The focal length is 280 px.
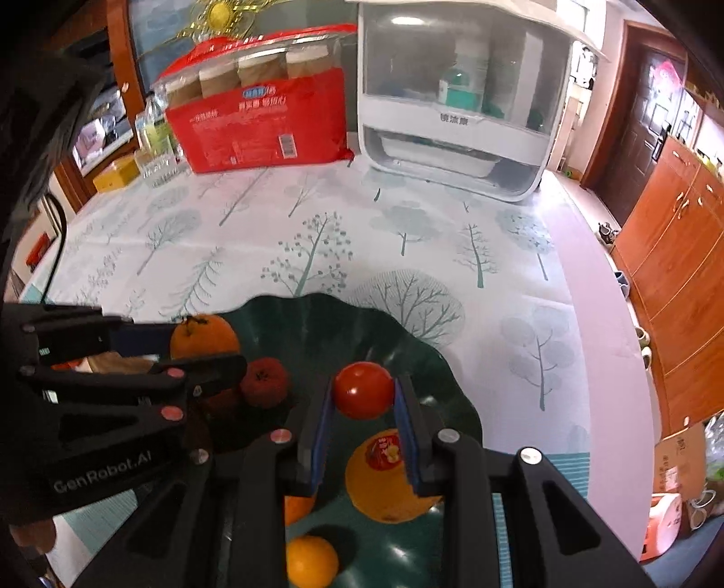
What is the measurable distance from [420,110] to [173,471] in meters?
0.354

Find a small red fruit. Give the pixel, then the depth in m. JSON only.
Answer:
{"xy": [265, 382], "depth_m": 0.156}

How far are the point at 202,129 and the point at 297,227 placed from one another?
0.255m

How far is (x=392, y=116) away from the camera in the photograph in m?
0.266

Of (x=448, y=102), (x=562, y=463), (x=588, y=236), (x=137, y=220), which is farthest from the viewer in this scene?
(x=137, y=220)

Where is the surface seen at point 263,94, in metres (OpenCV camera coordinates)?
(-0.130, -0.284, 0.262)

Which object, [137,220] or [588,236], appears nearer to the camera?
[588,236]

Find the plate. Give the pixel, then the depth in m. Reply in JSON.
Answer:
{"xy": [344, 326], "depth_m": 0.193}

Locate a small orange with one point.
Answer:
(312,561)

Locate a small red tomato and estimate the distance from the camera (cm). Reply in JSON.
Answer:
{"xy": [363, 390], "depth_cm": 11.2}

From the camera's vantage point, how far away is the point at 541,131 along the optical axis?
0.222 meters

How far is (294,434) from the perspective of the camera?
8.0 cm

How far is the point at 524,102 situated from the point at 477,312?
0.847 ft

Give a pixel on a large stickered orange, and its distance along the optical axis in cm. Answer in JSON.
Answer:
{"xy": [385, 484], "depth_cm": 10.6}

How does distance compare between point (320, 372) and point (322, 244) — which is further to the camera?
point (322, 244)

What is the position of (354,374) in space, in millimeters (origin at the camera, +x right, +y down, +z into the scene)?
(-4, 27, 116)

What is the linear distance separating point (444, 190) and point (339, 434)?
318mm

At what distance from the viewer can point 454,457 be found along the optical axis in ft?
0.225

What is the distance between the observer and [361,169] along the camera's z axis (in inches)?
14.18

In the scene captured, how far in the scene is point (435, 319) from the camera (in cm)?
21.9

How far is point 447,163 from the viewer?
317 millimetres

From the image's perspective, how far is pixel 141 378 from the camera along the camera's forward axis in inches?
2.79
